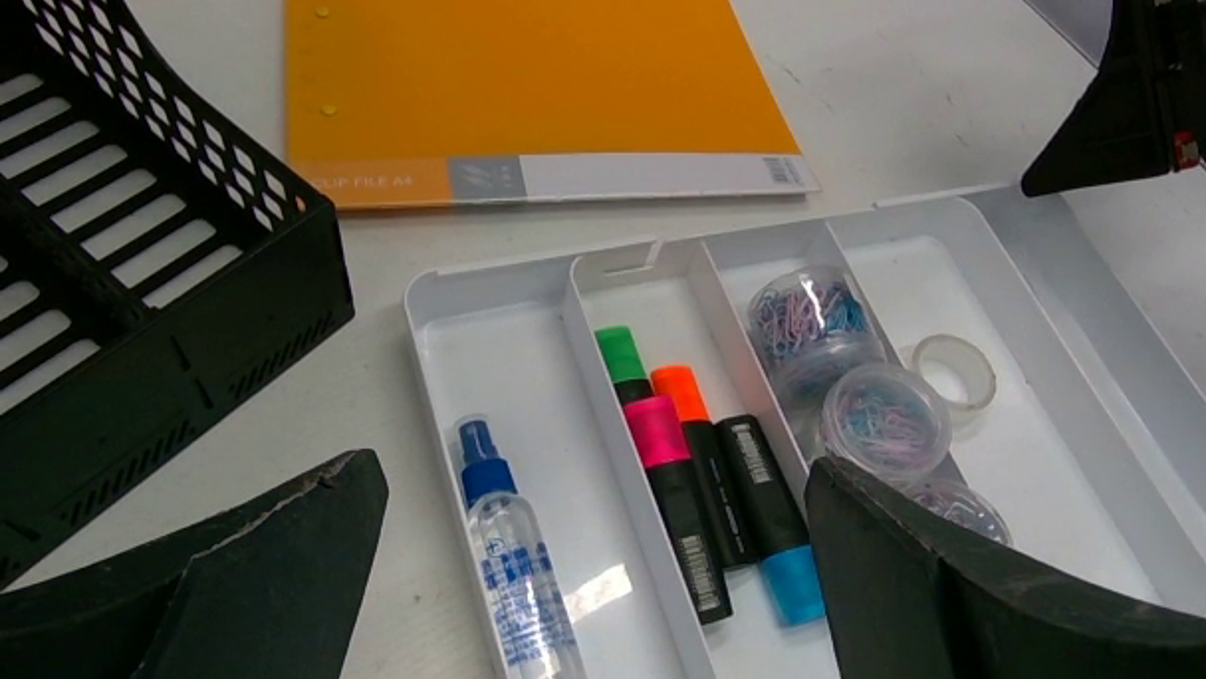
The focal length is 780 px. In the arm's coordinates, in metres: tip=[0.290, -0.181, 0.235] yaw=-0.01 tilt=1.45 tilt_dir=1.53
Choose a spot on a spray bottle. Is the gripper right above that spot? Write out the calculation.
Spray bottle: pixel (520, 586)
Going straight down, the gripper lands at: (513, 672)
Error right in the image ≈ 0.001 m
Error up in the image ≈ 0.036 m
Image right, in the arm's axes = (cos(yaw), sin(yaw)) = (cos(-0.01), sin(-0.01)) = (1.000, -0.010)
Image up, in the arm's axes = (-sin(yaw), cos(yaw)) = (0.010, 1.000)
Move = error right * image right + error up * image up = 0.001 * (1.000, -0.010) + 0.036 * (0.010, 1.000) = (0.001, 0.036) m
Goal = tip + move = (0.290, -0.181) + (0.001, 0.036) = (0.291, -0.145) m
Distance to move = sqrt(0.001^2 + 0.036^2) = 0.036 m
Lined up (within 0.02 m)? 0.036 >= 0.02, so no
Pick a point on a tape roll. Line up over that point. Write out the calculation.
Tape roll: pixel (955, 372)
Going straight down, the gripper lands at: (513, 672)
Error right in the image ≈ 0.245 m
Error up in the image ≈ 0.182 m
Image right, in the arm's axes = (cos(yaw), sin(yaw)) = (cos(-0.01), sin(-0.01)) = (1.000, -0.010)
Image up, in the arm's axes = (-sin(yaw), cos(yaw)) = (0.010, 1.000)
Move = error right * image right + error up * image up = 0.245 * (1.000, -0.010) + 0.182 * (0.010, 1.000) = (0.247, 0.180) m
Goal = tip + move = (0.290, -0.181) + (0.247, 0.180) = (0.537, -0.001) m
Distance to move = sqrt(0.247^2 + 0.180^2) = 0.306 m
Lined up to begin with (within 0.02 m)? 0.306 >= 0.02, so no
